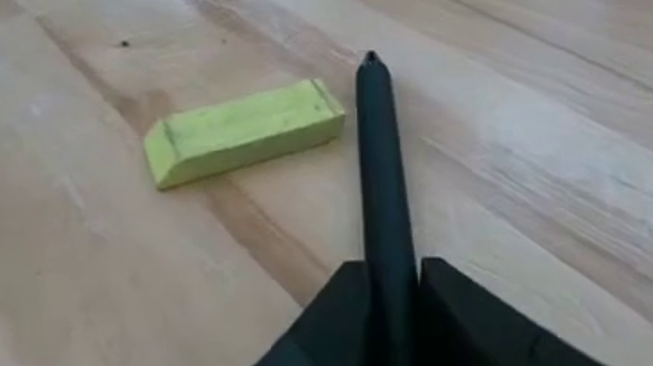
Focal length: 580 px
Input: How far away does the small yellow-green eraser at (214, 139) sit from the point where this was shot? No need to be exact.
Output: That's 14 cm.
